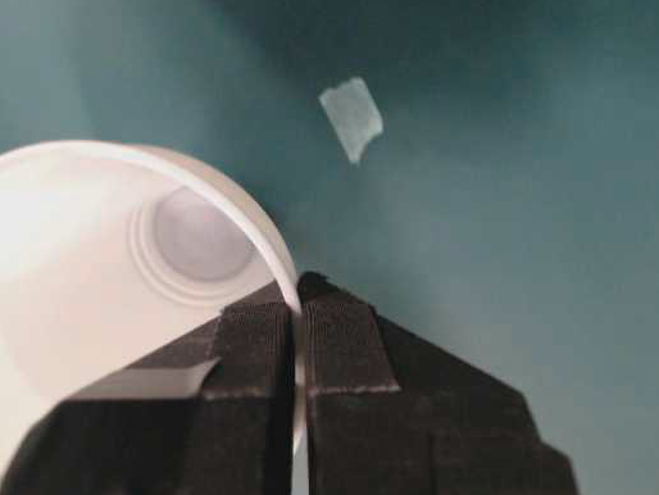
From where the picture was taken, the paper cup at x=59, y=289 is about 17.7 centimetres away.
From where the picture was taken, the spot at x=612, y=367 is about 22.2 centimetres away.
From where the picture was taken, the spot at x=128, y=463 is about 7.9 centimetres away.
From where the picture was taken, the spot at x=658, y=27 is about 19.6 centimetres away.
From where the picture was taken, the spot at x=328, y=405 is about 9.3 centimetres away.
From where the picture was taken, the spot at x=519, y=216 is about 21.3 centimetres away.
